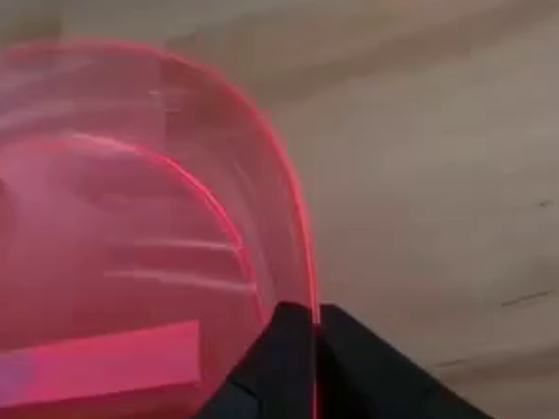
- Which is closest to the camera between the point at (200, 83) and the point at (393, 337)? Answer in a sentence.
- For the point at (200, 83) versus the point at (393, 337), closer to the camera is the point at (393, 337).
- Find the distance between the point at (393, 337) and the point at (347, 171). Answer in a sentence.
- The distance of the point at (393, 337) from the point at (347, 171) is about 1.5 inches.
- Which is nearer to the camera, would you say: the point at (374, 314) or the point at (14, 37)? Answer in a sentence.
- Of the point at (374, 314) and the point at (14, 37), the lower depth value goes to the point at (374, 314).
- Guess how far the point at (347, 171) is from the lens. Answer in a sentence.
- The range from the camera to the point at (347, 171) is 5.5 inches.
- What is the depth value of the point at (234, 129)? Answer in a sentence.
- The range from the camera to the point at (234, 129) is 5.9 inches.
